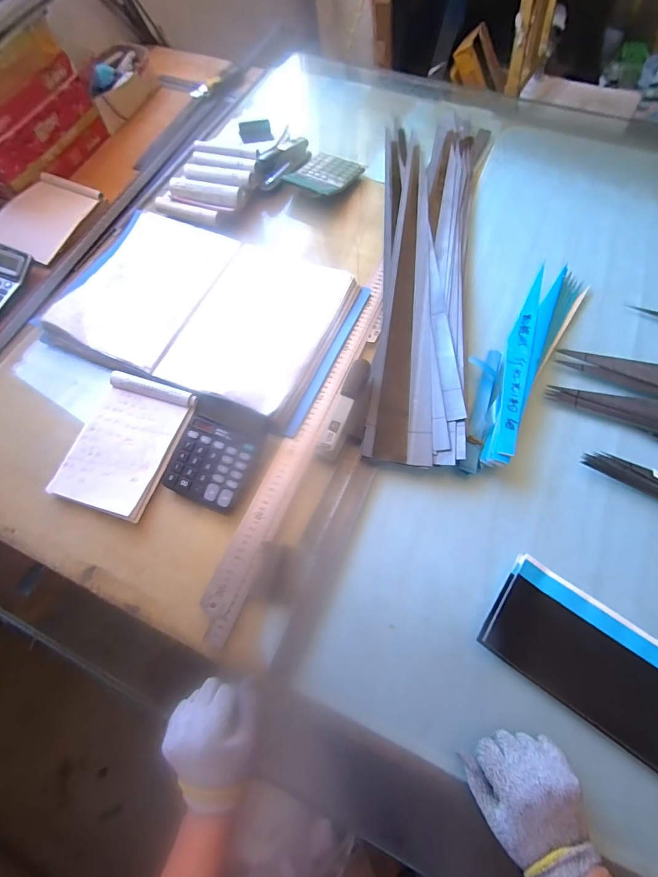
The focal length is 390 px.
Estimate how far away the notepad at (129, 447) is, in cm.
56.0
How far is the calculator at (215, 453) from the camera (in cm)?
53.8
